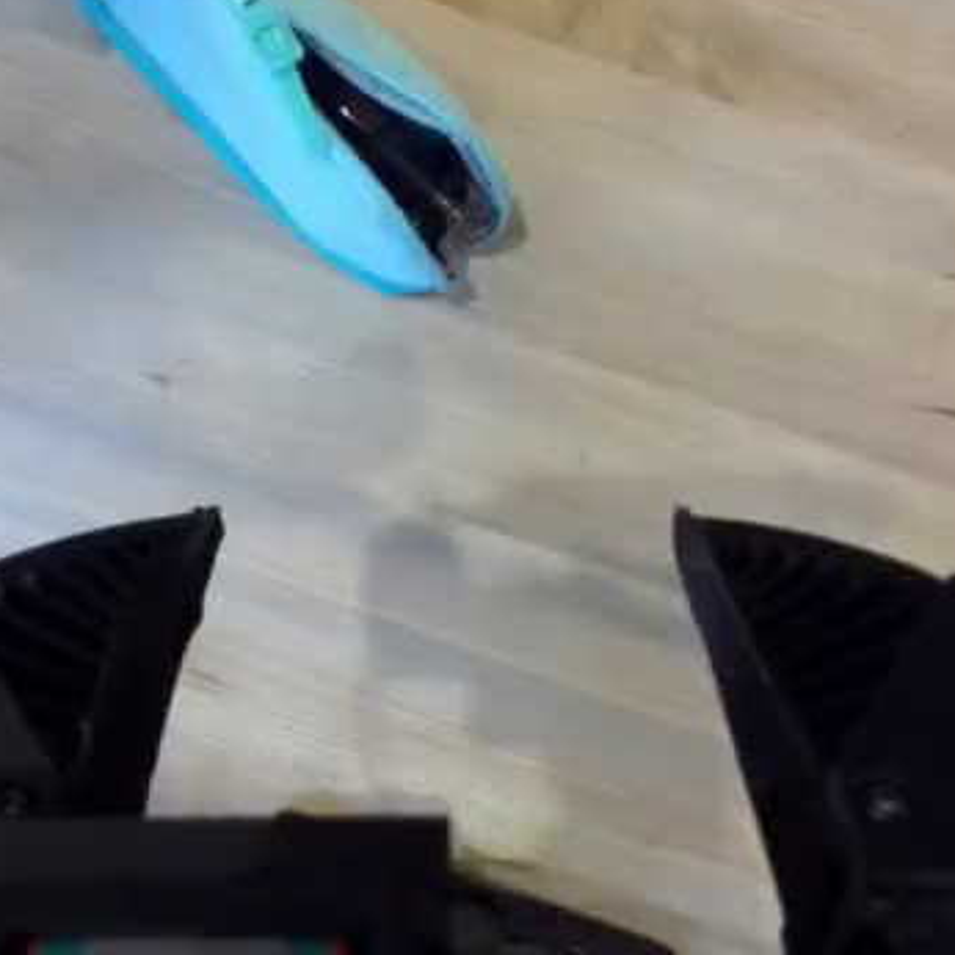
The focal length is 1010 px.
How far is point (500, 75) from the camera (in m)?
0.480
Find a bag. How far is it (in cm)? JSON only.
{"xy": [277, 100], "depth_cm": 38.8}
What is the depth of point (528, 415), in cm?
47.6
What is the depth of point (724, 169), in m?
0.477
